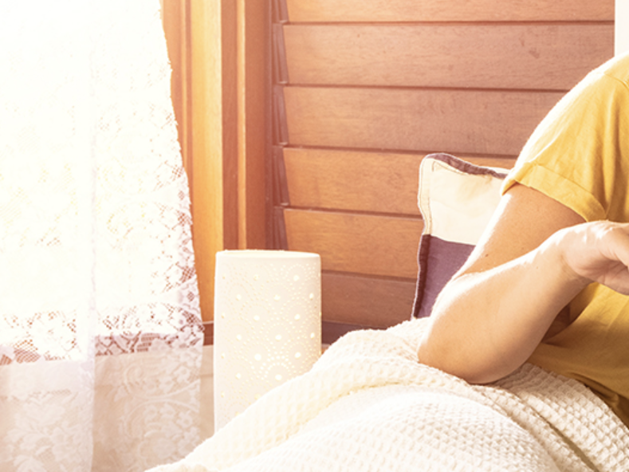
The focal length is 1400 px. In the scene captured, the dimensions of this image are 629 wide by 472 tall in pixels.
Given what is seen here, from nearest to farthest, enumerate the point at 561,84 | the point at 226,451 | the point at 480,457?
the point at 480,457
the point at 226,451
the point at 561,84

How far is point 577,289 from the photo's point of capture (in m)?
1.18

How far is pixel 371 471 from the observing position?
1005 mm

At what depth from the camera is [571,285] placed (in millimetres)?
1158

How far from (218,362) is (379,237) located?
3.32 feet

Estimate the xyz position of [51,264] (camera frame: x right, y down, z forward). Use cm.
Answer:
(-44, 5, 256)

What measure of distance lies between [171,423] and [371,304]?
43cm

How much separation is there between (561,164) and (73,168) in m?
1.39

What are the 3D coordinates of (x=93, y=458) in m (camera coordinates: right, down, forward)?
(-0.39, 0.41, 2.69)

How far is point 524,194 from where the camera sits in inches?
52.8

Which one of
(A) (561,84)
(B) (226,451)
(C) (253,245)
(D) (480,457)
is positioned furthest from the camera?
(C) (253,245)

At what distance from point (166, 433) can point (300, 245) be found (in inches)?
17.9

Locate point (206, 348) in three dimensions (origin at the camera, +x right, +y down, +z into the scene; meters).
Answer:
(-0.21, 0.22, 2.89)

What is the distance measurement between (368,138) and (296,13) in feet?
0.97

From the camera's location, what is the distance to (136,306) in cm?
268

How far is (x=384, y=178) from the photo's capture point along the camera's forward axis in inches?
106

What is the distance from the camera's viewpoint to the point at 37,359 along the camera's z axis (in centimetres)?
255

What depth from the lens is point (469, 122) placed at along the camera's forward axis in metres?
2.57

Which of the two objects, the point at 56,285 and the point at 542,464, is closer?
the point at 542,464

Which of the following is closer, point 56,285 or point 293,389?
point 293,389

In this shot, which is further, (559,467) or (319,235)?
(319,235)

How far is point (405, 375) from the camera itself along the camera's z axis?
1272 millimetres

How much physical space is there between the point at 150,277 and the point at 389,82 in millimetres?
570
